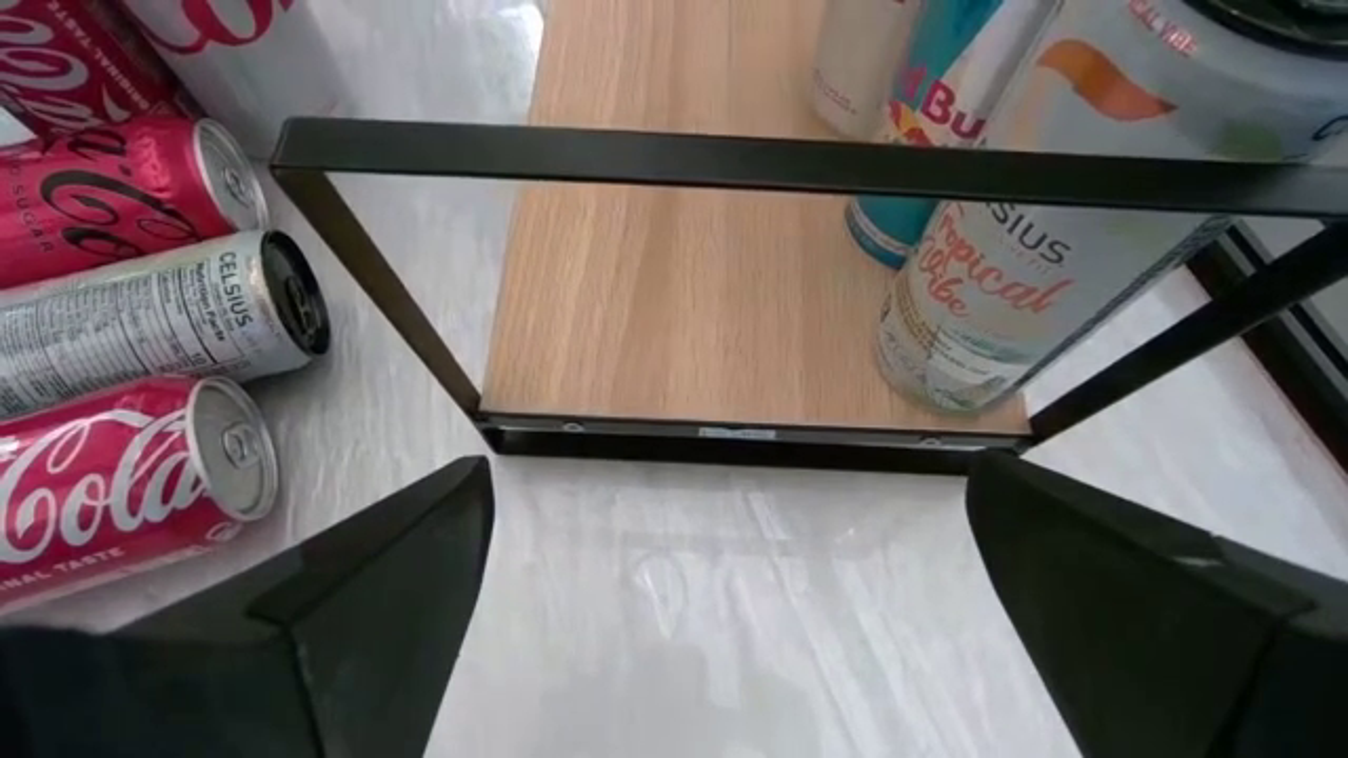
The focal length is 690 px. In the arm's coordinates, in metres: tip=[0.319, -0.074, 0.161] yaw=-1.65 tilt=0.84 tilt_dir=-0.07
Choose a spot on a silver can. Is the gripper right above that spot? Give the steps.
Silver can: at (245, 51)
Going straight down, the gripper lands at: (703, 632)
Offset right in the image: about -0.190 m
Offset up in the image: about 0.218 m
Image right, in the arm's axes = (cos(yaw), sin(yaw)) = (cos(-1.65), sin(-1.65)) = (-0.079, -0.997)
Image up, in the arm's axes = (-sin(yaw), cos(yaw)) = (0.997, -0.079)
Move = offset right * image right + offset up * image up = -0.190 * (-0.079, -0.997) + 0.218 * (0.997, -0.079) = (0.232, 0.172) m
New position = tip + move = (0.319, -0.074) + (0.232, 0.172) = (0.551, 0.098) m
Distance to move = sqrt(0.232^2 + 0.172^2) = 0.289 m
Lined up (within 0.02 m)? 0.289 >= 0.02, so no
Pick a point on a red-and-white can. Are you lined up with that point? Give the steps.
Red-and-white can: at (137, 470)
Going straight down, the gripper lands at: (703, 632)
Offset right in the image: about -0.179 m
Offset up in the image: about 0.038 m
Image right, in the arm's axes = (cos(yaw), sin(yaw)) = (cos(-1.65), sin(-1.65)) = (-0.079, -0.997)
Image up, in the arm's axes = (-sin(yaw), cos(yaw)) = (0.997, -0.079)
Move = offset right * image right + offset up * image up = -0.179 * (-0.079, -0.997) + 0.038 * (0.997, -0.079) = (0.052, 0.175) m
New position = tip + move = (0.319, -0.074) + (0.052, 0.175) = (0.371, 0.101) m
Distance to move = sqrt(0.052^2 + 0.175^2) = 0.183 m
Lined up (within 0.02 m)? 0.183 >= 0.02, so no
